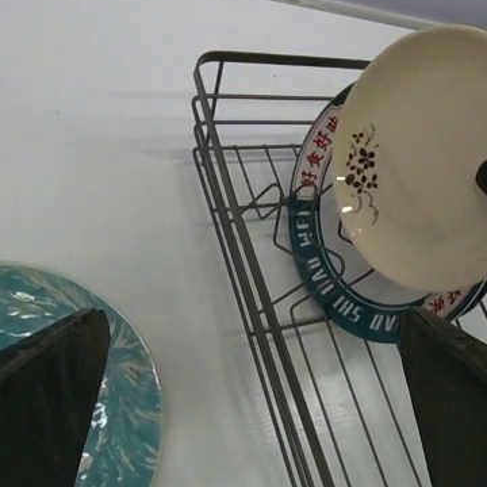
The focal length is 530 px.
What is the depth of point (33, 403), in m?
0.10
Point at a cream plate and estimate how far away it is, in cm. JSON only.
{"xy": [449, 95], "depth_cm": 31.4}
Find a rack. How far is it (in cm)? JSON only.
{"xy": [334, 392], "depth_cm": 41.9}
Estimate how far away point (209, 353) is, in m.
0.40
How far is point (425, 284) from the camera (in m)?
0.34
